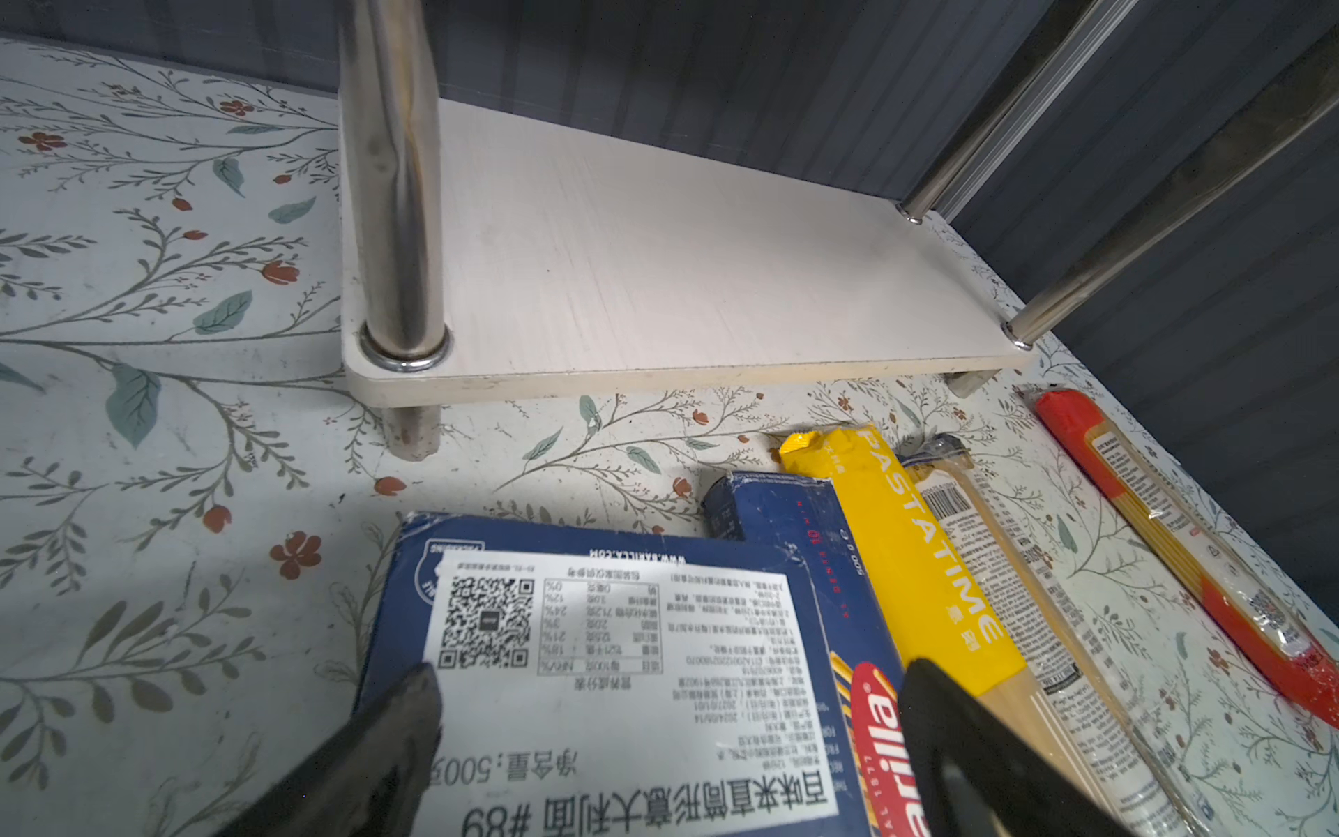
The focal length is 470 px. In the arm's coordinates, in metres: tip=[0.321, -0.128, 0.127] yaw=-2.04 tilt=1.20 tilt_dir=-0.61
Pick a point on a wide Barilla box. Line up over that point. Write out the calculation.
Wide Barilla box: at (644, 704)
Spot straight below the gripper: (615, 728)
Error right in the image ≈ 0.008 m
Error up in the image ≈ 0.005 m
Image right, in the arm's axes = (cos(yaw), sin(yaw)) = (cos(-2.04), sin(-2.04)) = (-0.452, -0.892)
Image up, in the arm's axes = (-sin(yaw), cos(yaw)) = (0.892, -0.452)
Move = error right × image right + error up × image up = 0.008 × (-0.452, -0.892) + 0.005 × (0.892, -0.452) = (0.001, -0.009) m
Goal = tip + move = (0.321, -0.128) + (0.001, -0.009) = (0.322, -0.137) m
Length of the move = √(0.001² + (-0.009)²) = 0.009 m
Lined up already (within 0.02 m)? 0.009 < 0.02, so yes
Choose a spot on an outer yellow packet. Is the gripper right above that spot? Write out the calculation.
Outer yellow packet: at (941, 617)
Spot straight below the gripper: (615, 728)
Error right in the image ≈ 0.187 m
Error up in the image ≈ 0.062 m
Image right, in the arm's axes = (cos(yaw), sin(yaw)) = (cos(-2.04), sin(-2.04)) = (-0.452, -0.892)
Image up, in the arm's axes = (-sin(yaw), cos(yaw)) = (0.892, -0.452)
Move = error right × image right + error up × image up = 0.187 × (-0.452, -0.892) + 0.062 × (0.892, -0.452) = (-0.029, -0.195) m
Goal = tip + move = (0.321, -0.128) + (-0.029, -0.195) = (0.292, -0.323) m
Length of the move = √((-0.029)² + (-0.195)²) = 0.197 m
Lined up (within 0.02 m)? 0.197 ≥ 0.02, so no
